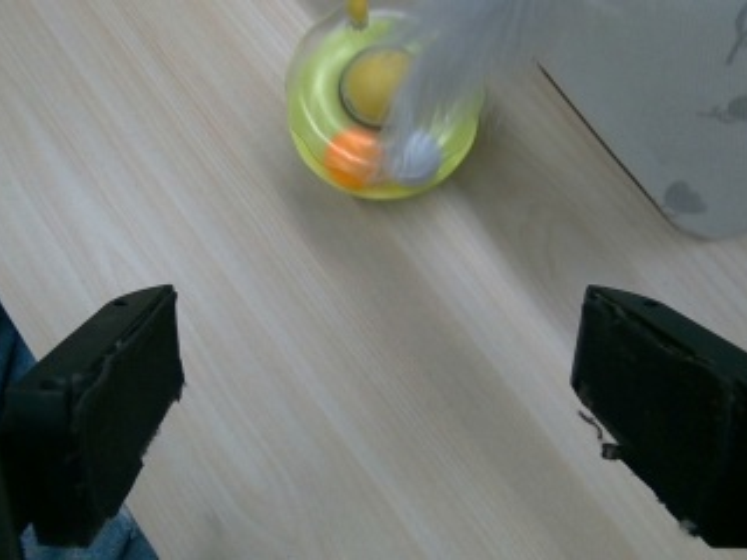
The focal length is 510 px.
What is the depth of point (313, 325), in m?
0.257
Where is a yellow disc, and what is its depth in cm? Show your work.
Location: (377, 71)
Opposite edges: (354, 117), (385, 49)
Size in pixels = √((385 − 354)² + (117 − 49)²) = 75 px
True size ≈ 3.1 cm
Distance from the camera = focal length × true size / size in pixels = 510 × 3.1 / 75 = 21.1 cm
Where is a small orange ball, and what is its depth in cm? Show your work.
Location: (353, 157)
Opposite edges: (341, 182), (366, 132)
Size in pixels = √((366 − 341)² + (182 − 132)²) = 56 px
True size ≈ 2.3 cm
Distance from the camera = focal length × true size / size in pixels = 510 × 2.3 / 56 = 20.9 cm
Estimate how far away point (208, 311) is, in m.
0.262
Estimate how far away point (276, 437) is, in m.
0.251
